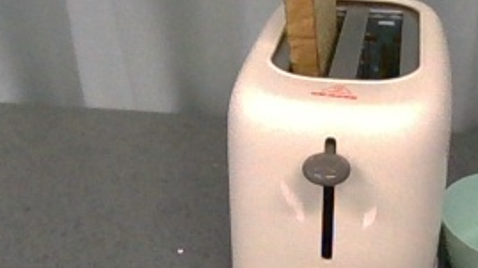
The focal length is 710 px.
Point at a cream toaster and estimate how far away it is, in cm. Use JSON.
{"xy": [336, 155], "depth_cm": 35.2}
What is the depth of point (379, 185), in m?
0.38
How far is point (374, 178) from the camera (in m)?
0.37
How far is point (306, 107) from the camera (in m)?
0.37
